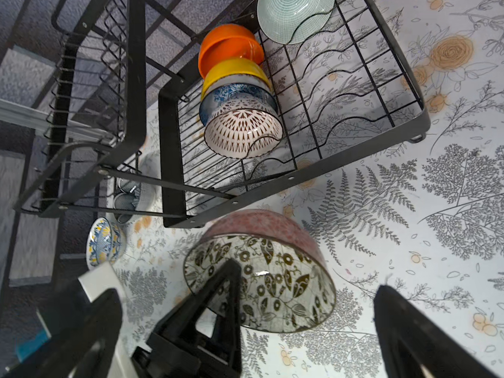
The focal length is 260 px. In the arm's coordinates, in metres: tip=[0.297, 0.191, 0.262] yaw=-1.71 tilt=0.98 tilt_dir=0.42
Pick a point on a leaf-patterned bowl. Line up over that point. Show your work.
Leaf-patterned bowl: at (281, 293)
Going straight down, the gripper lands at: (391, 266)
Offset right in the image ≈ -0.081 m
Offset up in the image ≈ -0.022 m
Image right, in the arm's axes = (cos(yaw), sin(yaw)) = (cos(-1.71), sin(-1.71)) = (-0.139, -0.990)
Image up, in the arm's axes = (-sin(yaw), cos(yaw)) = (0.990, -0.139)
Move = offset right × image right + offset up × image up = -0.081 × (-0.139, -0.990) + (-0.022) × (0.990, -0.139) = (-0.011, 0.083) m
Goal = tip + move = (0.297, 0.191) + (-0.011, 0.083) = (0.286, 0.274) m
Length of the move = √((-0.011)² + 0.083²) = 0.084 m
Already lined up (within 0.02 m)? 0.084 ≥ 0.02, so no
